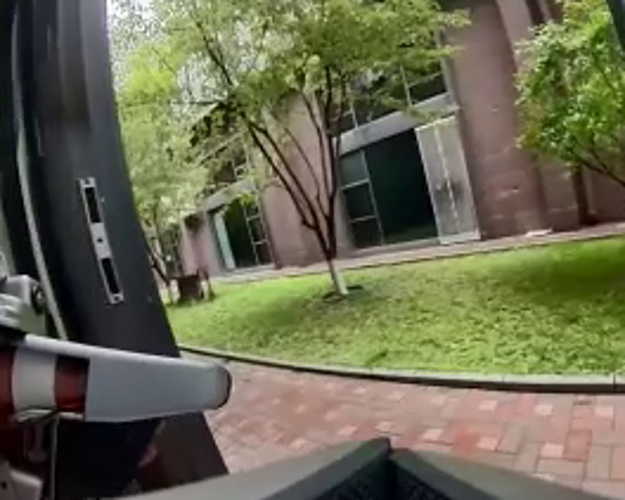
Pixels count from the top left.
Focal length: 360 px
I'm trying to tell which is farther from the camera, the point at (562,441) or the point at (566,257). Tell me briefly.
the point at (566,257)
I'm trying to tell which is farther from the camera, the point at (342,340) or the point at (406,285). Tell me briefly.
the point at (406,285)
I'm trying to tell which is farther from the camera, the point at (420,349) or the point at (491,197). Tell me briefly.
the point at (491,197)
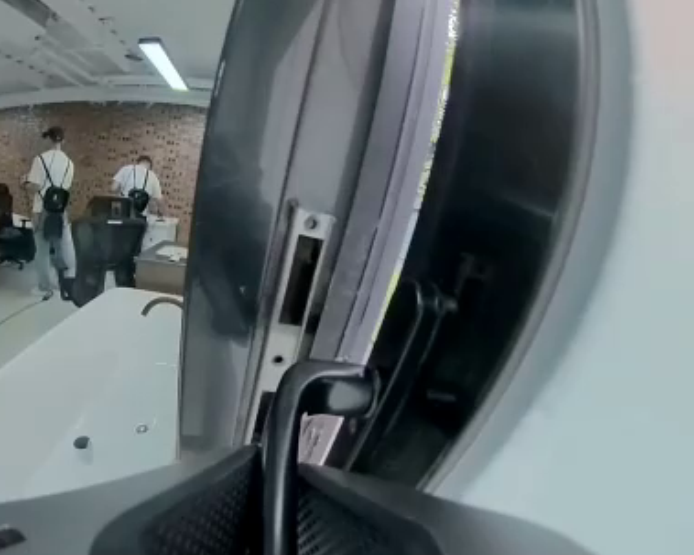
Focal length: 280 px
I'm trying to tell which is farther from the camera, the point at (178,204) or the point at (46,409). Tell me briefly.
the point at (178,204)
I'm trying to tell which is farther from the camera, the point at (140,264) or the point at (90,378). Tell me briefly.
the point at (140,264)
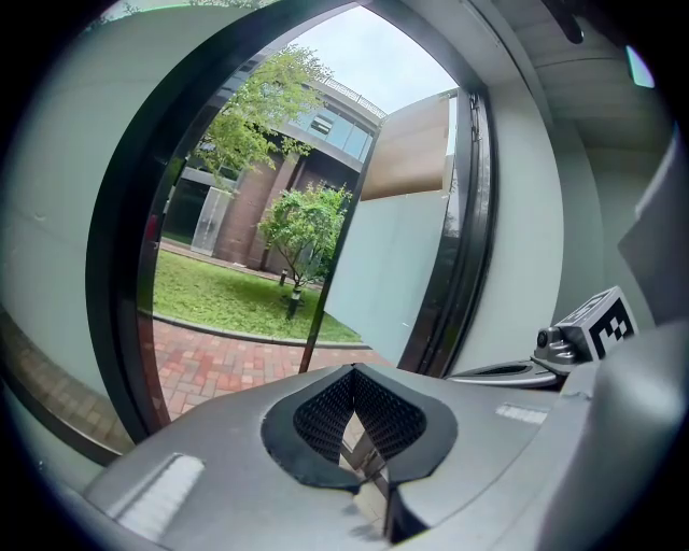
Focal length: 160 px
I'm trying to tell which is farther from the camera, the point at (208,273) or the point at (425,180). Tell me briefly.
the point at (208,273)
I'm trying to tell which is farther from the camera, the point at (279,350) or the point at (405,263). Tell me briefly.
the point at (279,350)
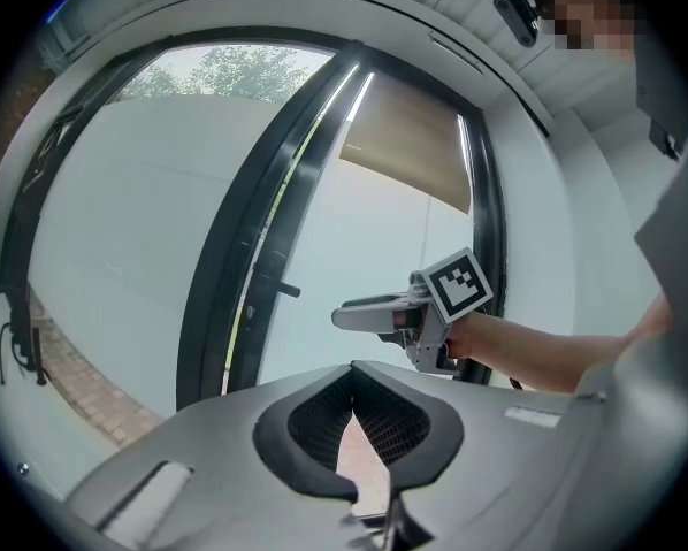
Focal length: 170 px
I'm trying to tell which is farther from the camera, the point at (466,229) or the point at (362,239). Tell me briefly.
the point at (466,229)
I'm trying to tell which is farther from the camera, the point at (197,357) or the point at (406,196). Tell me briefly.
the point at (406,196)
